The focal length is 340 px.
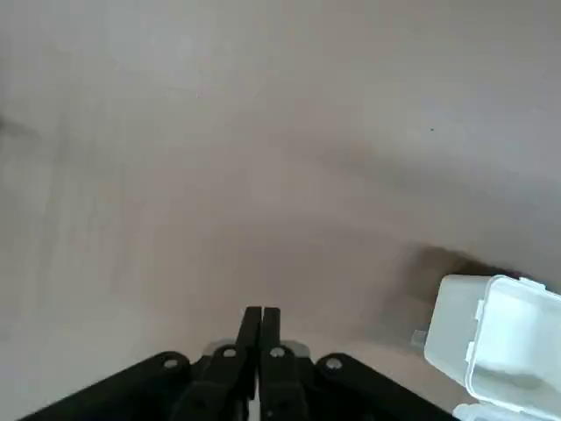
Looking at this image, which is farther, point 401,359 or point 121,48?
point 401,359

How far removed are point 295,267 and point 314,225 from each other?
0.07 m

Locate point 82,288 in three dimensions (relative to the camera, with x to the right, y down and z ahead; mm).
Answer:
(-293, 108, 497)

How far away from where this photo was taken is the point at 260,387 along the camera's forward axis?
9.4 cm

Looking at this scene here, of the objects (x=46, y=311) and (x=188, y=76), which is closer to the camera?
(x=188, y=76)

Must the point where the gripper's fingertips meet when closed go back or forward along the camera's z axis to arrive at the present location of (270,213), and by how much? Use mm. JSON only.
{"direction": "forward", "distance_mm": 312}

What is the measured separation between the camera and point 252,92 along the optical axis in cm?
41.5

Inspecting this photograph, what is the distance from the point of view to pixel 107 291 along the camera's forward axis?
19.66 inches

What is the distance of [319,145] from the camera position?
0.44 metres

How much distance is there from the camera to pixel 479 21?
0.40m

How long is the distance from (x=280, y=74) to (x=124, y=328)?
1.426 ft

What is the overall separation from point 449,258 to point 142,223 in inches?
17.44

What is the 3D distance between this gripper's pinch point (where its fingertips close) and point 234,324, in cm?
39.4

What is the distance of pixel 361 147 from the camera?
17.40 inches

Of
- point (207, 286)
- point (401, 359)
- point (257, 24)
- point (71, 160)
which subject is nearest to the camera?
point (257, 24)

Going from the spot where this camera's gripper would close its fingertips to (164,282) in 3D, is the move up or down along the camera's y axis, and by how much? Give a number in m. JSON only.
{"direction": "down", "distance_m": 0.048}

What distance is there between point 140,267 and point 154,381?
1.404 feet

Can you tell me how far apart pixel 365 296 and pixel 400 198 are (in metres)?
0.16

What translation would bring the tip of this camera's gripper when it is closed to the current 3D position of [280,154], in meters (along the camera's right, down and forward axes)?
(0.007, -0.129, 0.285)

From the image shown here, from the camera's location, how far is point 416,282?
511 mm

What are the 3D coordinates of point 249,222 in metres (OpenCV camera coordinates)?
(-0.045, 0.010, 0.471)

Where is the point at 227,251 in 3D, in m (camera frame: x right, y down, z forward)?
(-0.077, 0.051, 0.484)

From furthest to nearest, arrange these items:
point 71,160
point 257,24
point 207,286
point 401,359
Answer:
point 401,359
point 207,286
point 71,160
point 257,24

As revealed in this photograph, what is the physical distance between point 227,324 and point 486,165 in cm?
43.5

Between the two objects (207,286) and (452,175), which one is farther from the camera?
(207,286)

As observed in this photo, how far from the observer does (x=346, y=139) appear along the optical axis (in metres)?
0.44

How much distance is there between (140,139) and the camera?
0.43 metres
